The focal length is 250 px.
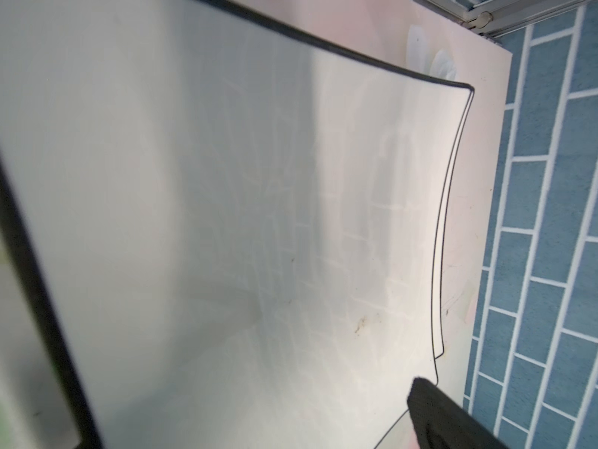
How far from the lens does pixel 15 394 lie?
6.7 centimetres

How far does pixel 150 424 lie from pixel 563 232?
472 millimetres

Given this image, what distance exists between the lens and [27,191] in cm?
6.8

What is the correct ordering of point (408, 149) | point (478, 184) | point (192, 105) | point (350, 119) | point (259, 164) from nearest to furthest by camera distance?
point (192, 105) < point (259, 164) < point (350, 119) < point (408, 149) < point (478, 184)

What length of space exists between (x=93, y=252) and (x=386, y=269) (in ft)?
0.614

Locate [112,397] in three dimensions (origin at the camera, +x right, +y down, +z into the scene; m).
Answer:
(-0.069, 0.060, 0.084)

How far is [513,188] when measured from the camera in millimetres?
370

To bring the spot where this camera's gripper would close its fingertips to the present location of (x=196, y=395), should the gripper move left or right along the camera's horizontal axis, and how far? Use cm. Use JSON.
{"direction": "left", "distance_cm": 4.1}

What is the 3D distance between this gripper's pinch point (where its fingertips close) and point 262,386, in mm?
51

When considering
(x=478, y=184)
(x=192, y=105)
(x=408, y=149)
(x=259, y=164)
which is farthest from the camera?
(x=478, y=184)

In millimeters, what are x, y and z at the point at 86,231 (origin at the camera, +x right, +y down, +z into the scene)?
(-68, 2, 77)

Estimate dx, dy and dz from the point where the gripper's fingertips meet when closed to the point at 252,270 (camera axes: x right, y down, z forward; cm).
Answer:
(-1.7, -3.7, 3.0)

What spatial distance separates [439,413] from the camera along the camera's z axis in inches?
2.90

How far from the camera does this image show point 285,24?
119 millimetres

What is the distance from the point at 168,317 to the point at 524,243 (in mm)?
462

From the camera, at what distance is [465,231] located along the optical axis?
31.4 cm

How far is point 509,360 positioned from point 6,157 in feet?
1.921

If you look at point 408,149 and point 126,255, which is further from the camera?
point 408,149

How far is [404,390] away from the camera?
0.870 ft

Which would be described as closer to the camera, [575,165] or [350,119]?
[350,119]

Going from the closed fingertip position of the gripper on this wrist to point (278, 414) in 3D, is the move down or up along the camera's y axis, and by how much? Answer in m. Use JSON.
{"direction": "down", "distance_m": 0.048}

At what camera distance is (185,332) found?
0.329 ft

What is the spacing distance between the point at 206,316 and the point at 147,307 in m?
0.025

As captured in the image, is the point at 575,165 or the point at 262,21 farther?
the point at 575,165

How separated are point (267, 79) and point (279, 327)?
11.4 cm

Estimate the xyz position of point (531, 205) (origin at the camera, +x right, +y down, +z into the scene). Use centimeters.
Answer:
(31.2, -2.2, 36.0)

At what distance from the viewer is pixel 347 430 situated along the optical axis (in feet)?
0.651
